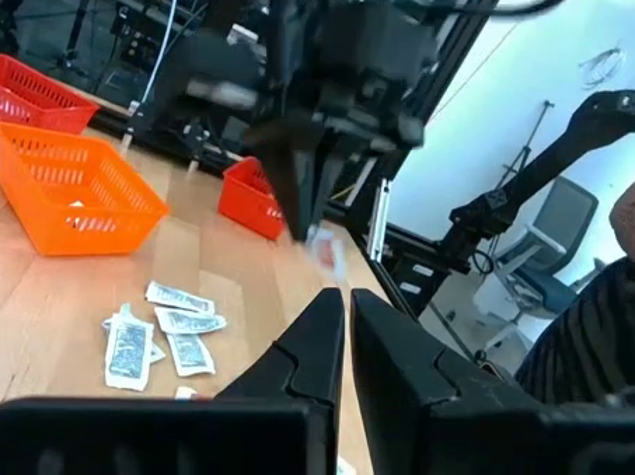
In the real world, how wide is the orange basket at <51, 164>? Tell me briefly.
156 millimeters, roughly.
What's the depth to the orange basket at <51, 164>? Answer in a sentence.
I'd say 463 millimeters.
